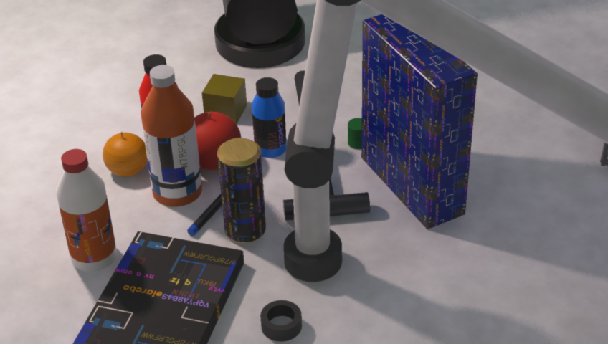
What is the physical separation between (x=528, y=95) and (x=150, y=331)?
507 mm

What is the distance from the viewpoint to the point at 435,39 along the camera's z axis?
1115 millimetres

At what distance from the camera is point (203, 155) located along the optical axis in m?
1.51

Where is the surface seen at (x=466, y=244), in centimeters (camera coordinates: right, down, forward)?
(20.4, 9.0, 142.6)

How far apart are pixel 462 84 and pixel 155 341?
0.46m

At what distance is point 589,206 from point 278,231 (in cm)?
40.5

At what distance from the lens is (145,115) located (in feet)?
4.65

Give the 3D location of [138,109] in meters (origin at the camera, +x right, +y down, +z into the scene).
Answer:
(-0.242, -0.092, 1.660)

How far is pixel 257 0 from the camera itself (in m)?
1.67

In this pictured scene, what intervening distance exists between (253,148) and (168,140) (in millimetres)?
122

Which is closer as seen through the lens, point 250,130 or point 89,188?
point 89,188

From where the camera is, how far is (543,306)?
4.401ft

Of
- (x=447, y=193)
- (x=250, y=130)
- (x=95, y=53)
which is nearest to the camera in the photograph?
(x=447, y=193)

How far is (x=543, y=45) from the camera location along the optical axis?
175.9 cm

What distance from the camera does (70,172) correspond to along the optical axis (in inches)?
52.01

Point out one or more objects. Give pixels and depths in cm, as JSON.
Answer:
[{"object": "bottle", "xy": [171, 141], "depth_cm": 142.4}, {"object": "box", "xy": [416, 120], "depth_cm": 137.2}]

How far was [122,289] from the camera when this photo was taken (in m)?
1.35

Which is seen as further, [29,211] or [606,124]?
[29,211]
